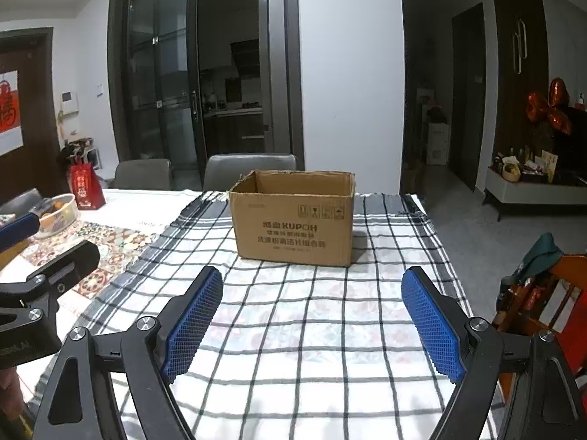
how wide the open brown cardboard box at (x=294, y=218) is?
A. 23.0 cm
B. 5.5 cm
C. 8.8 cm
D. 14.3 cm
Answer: A.
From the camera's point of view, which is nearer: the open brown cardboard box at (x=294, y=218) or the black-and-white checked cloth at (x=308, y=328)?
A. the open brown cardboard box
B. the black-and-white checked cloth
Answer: B.
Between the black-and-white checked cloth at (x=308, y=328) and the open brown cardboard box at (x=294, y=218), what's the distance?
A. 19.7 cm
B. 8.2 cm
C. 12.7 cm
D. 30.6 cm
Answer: A.
